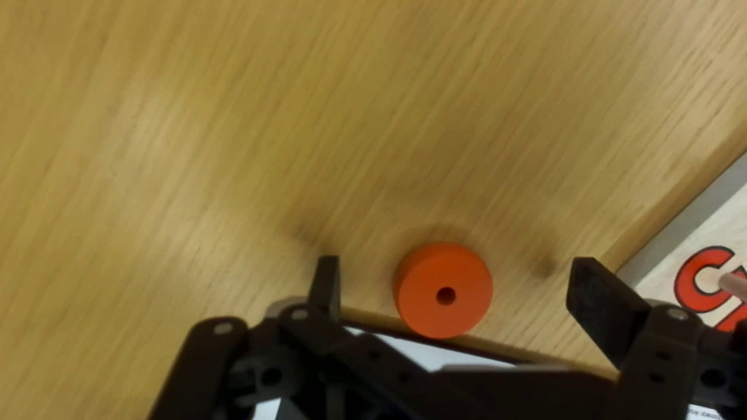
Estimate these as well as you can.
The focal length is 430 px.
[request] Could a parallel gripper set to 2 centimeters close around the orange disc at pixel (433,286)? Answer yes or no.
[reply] No
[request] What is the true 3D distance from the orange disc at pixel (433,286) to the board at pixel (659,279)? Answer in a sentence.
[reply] As the crow flies, the orange disc at pixel (433,286) to the board at pixel (659,279) is 8.5 centimeters.
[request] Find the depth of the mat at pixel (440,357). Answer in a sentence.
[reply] Relative to the camera, the mat at pixel (440,357) sits at a depth of 17.0 centimeters.
